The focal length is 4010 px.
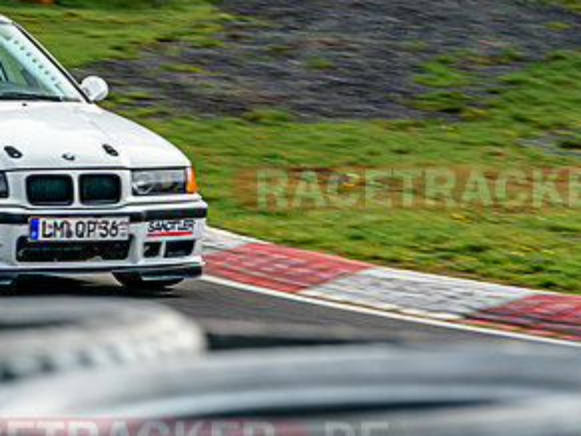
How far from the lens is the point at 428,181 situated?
30.4 metres

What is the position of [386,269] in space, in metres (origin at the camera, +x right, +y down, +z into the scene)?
(0.58, 0.31, 24.32)

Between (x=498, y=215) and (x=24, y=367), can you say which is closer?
(x=24, y=367)

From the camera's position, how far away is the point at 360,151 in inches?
1279

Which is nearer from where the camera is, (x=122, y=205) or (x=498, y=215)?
(x=122, y=205)

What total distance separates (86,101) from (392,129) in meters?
11.7

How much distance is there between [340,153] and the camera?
32.3 meters

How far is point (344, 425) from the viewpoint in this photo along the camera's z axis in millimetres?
8095

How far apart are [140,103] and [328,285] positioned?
39.5 feet

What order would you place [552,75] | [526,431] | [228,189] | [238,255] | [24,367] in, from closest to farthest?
1. [526,431]
2. [24,367]
3. [238,255]
4. [228,189]
5. [552,75]

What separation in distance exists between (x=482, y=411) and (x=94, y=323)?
2.15m

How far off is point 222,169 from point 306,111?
4.97 metres

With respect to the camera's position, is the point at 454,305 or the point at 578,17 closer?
the point at 454,305

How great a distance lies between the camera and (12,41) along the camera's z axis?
23.0 meters

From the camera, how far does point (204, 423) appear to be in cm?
856

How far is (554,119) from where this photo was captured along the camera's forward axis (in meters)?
35.8

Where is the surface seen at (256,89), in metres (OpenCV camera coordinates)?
(-0.31, -1.19, 37.09)

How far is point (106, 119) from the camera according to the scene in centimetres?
2195

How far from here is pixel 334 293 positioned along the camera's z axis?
22.9 meters

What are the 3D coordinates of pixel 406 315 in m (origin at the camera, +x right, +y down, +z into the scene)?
(0.63, 0.53, 21.87)

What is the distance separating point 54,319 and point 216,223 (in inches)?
642

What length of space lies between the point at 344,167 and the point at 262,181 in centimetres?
139

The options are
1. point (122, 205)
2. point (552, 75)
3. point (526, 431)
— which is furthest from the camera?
point (552, 75)
